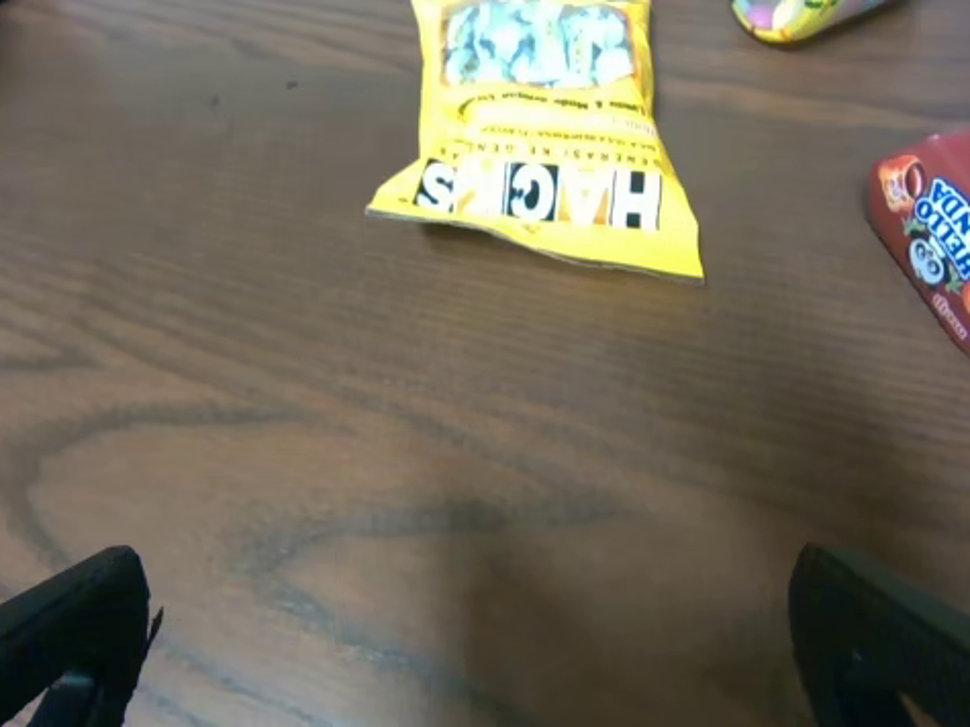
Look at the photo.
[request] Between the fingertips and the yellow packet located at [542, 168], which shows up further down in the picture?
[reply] The fingertips.
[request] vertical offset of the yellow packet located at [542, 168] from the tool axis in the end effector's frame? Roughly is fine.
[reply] 0.04 metres up.
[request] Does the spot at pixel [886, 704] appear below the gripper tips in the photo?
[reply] Yep.
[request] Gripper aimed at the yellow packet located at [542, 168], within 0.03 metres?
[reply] Nope.
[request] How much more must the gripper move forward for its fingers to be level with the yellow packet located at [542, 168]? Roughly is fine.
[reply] Roughly 0.16 metres.
